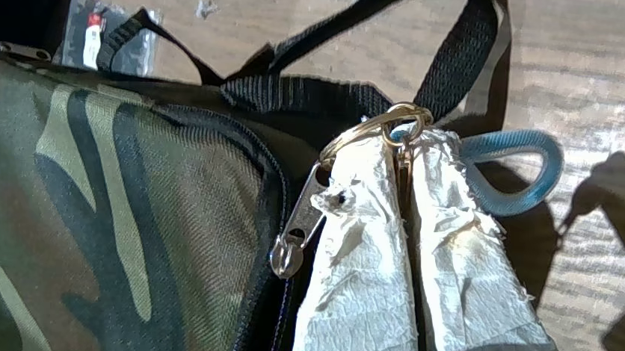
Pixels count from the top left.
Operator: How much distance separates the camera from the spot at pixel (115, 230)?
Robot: Somewhere near 19.7 cm.
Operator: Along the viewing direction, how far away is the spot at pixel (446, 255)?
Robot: It's roughly 8.8 cm from the lens.
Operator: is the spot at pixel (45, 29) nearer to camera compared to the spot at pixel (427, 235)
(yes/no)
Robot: no
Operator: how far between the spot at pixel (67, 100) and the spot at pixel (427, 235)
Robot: It's about 18.0 cm.
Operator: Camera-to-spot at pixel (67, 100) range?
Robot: The spot at pixel (67, 100) sits about 21.3 cm away.
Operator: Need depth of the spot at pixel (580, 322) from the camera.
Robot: Depth: 23.0 cm.
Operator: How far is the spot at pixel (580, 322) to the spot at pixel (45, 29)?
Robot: roughly 75.2 cm
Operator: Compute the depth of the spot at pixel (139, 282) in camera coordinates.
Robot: 18.8 cm from the camera.
